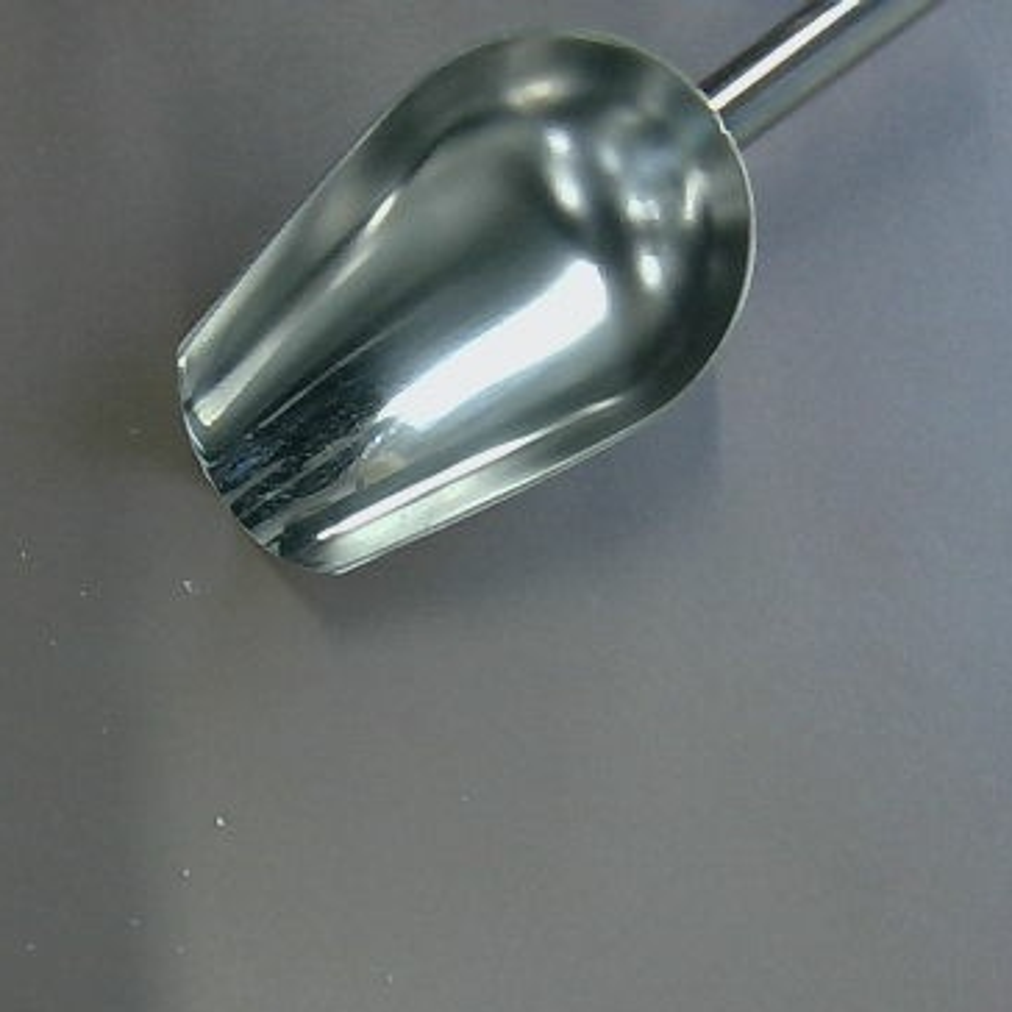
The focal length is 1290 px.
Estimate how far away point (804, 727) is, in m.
0.345
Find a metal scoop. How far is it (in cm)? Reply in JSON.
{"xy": [465, 296], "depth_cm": 31.9}
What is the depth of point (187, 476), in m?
0.343
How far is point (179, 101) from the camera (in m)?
0.342
